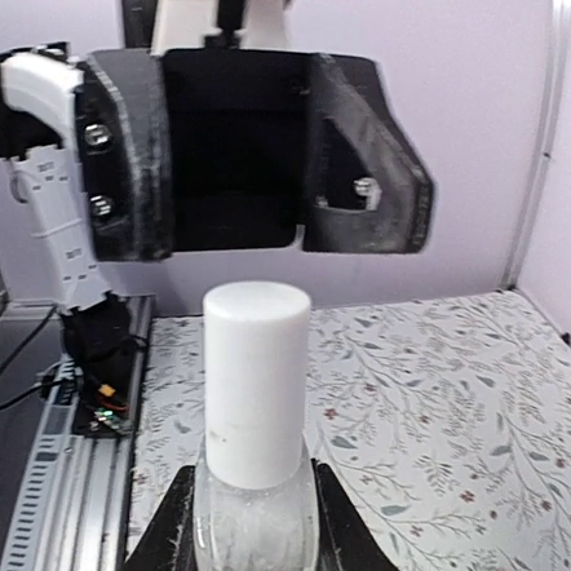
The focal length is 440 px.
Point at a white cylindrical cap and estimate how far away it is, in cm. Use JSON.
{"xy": [255, 319], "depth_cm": 5.5}
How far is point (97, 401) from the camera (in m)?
0.528
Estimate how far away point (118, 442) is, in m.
0.498
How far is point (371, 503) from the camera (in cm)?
42.1
